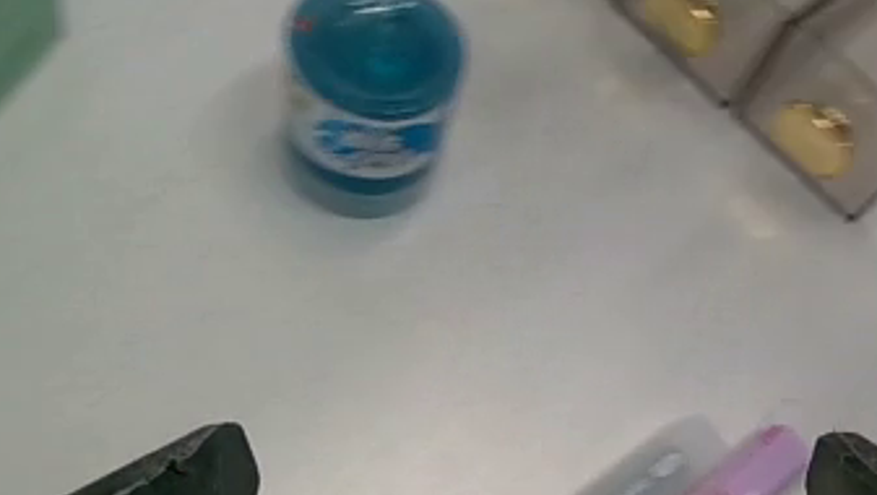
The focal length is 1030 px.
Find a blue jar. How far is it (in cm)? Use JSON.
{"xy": [378, 53], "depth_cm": 36.7}
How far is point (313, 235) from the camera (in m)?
0.41
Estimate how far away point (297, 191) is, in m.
0.41
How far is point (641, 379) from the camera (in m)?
0.41
